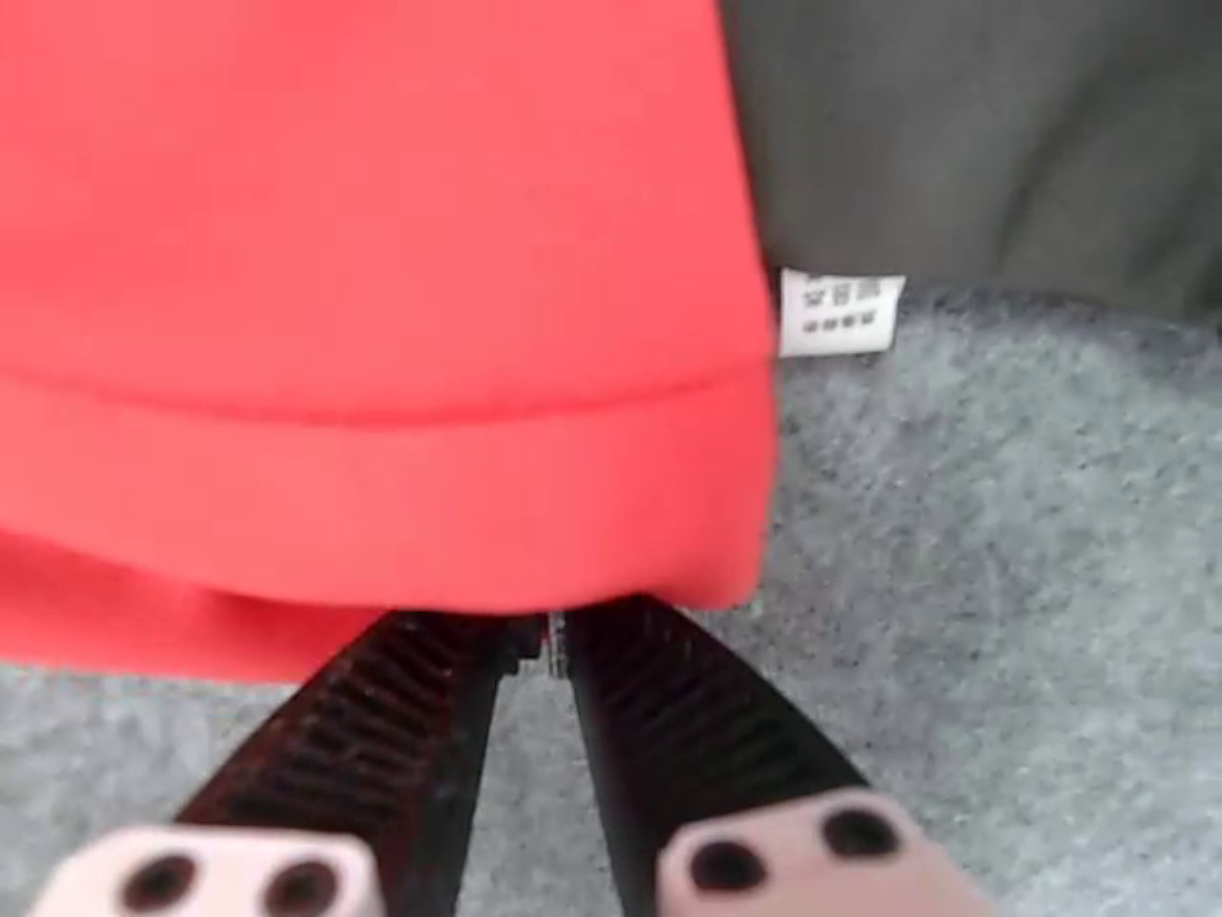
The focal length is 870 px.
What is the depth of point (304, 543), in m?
0.112
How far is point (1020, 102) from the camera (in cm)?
9.6
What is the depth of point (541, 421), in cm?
11.1
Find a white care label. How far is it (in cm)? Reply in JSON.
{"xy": [841, 316], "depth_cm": 11.2}
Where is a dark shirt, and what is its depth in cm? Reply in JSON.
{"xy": [974, 134], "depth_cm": 9.9}
